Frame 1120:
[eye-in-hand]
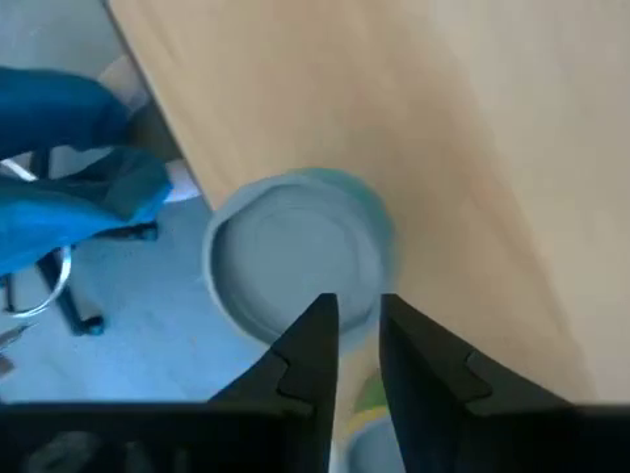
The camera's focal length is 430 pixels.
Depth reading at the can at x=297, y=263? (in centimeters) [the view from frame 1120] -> Around 13.7 centimeters.
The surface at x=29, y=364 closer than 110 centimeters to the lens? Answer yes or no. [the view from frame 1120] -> No.
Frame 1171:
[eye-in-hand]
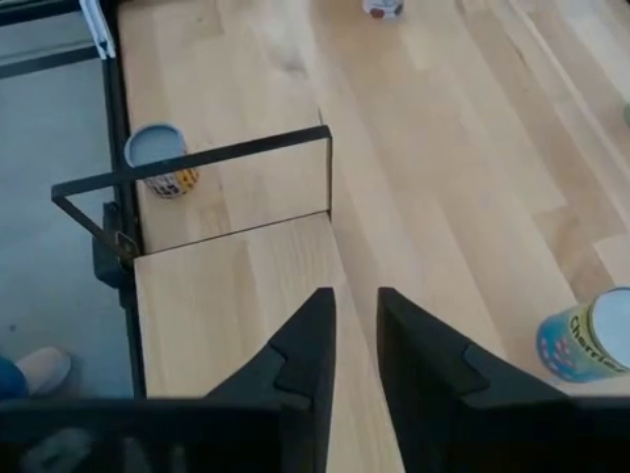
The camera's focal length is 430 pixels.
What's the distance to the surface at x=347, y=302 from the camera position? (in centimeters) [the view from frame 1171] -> Around 39.6 centimeters.
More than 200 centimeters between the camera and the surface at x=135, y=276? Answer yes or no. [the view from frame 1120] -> No.
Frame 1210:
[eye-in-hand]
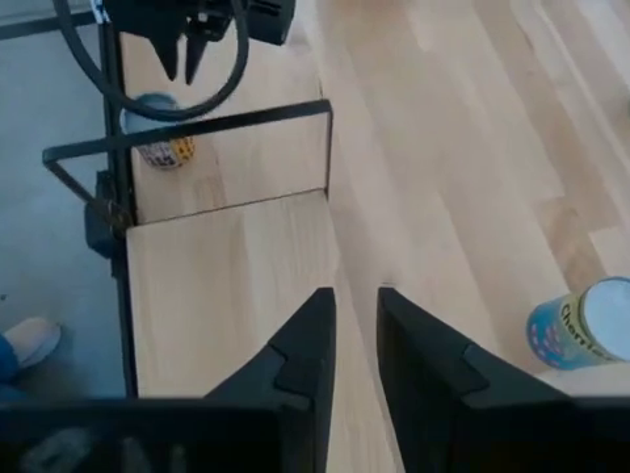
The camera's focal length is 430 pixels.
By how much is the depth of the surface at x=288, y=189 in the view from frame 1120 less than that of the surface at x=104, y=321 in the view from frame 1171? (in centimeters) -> 113.3 centimeters.
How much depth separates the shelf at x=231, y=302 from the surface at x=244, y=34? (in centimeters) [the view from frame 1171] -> Around 19.7 centimeters.
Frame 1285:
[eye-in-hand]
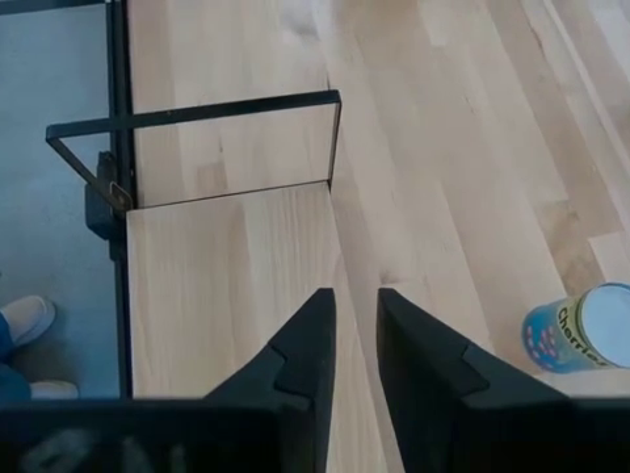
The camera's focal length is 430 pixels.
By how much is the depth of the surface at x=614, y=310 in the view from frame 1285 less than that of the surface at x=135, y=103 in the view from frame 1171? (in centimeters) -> 22.4 centimeters.
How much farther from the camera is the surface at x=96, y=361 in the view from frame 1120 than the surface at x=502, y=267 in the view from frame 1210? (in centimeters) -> 100.8 centimeters.
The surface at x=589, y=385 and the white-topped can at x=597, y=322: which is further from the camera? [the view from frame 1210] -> The surface at x=589, y=385.
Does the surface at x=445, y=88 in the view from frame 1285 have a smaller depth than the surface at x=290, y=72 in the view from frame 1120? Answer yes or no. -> No.
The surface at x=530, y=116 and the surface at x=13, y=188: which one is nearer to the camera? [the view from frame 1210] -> The surface at x=530, y=116.
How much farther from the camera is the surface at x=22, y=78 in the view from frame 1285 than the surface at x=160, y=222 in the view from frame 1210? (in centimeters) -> 107.4 centimeters.
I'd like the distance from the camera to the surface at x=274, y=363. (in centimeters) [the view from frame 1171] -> Around 6.5 centimeters.
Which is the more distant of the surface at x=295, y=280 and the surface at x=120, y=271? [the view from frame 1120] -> The surface at x=120, y=271.
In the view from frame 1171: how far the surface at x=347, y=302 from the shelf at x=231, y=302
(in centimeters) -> Around 10.8 centimeters.
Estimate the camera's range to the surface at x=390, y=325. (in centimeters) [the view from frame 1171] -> Around 9.1 centimeters.
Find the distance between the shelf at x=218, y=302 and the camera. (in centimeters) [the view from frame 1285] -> Around 38.3 centimeters.
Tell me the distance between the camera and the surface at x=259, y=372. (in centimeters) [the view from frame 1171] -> Around 6.3 centimeters.
